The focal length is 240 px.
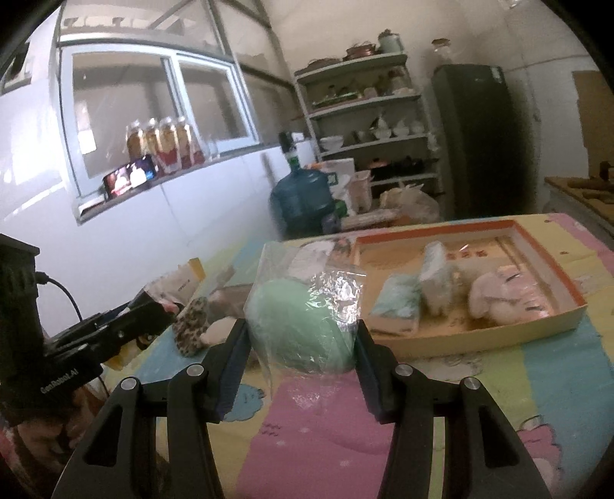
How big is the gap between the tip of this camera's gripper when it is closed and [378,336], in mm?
141

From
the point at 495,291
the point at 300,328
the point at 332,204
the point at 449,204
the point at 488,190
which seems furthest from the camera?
the point at 449,204

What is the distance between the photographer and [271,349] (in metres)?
0.10

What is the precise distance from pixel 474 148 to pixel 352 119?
1125 mm

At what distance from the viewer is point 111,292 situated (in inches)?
14.84

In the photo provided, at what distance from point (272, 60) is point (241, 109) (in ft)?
3.67

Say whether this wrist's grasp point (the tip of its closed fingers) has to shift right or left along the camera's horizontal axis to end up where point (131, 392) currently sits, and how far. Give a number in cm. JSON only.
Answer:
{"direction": "left", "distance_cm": 5.9}

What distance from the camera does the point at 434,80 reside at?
134.2 cm

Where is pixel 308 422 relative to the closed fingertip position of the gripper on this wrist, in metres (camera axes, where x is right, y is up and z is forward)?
(0.004, -0.105, 0.047)

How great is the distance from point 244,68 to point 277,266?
5.173 ft

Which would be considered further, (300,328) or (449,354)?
(449,354)

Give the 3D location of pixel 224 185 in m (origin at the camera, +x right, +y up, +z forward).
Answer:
(-0.277, 0.273, 0.781)

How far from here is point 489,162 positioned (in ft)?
4.17

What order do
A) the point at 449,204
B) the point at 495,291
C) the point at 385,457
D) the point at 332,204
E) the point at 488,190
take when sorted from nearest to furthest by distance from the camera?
the point at 385,457, the point at 495,291, the point at 332,204, the point at 488,190, the point at 449,204

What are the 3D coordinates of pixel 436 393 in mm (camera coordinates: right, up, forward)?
(47, -46, 64)

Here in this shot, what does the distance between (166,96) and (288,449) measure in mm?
1034

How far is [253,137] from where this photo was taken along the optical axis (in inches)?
46.50

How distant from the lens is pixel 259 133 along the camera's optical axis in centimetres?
119.6

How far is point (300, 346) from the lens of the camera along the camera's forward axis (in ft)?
0.31

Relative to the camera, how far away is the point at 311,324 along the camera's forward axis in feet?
0.32

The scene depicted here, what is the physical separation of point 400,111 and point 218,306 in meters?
2.19

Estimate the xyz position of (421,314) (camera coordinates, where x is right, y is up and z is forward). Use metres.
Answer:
(0.135, -0.059, 0.239)

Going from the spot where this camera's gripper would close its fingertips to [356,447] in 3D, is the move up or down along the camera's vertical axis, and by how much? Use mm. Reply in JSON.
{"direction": "down", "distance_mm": 110}

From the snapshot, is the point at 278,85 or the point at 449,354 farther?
the point at 278,85

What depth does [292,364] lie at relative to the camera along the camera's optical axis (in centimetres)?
9.6

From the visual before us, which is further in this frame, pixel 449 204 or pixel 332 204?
pixel 449 204

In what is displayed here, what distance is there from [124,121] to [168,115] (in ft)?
0.68
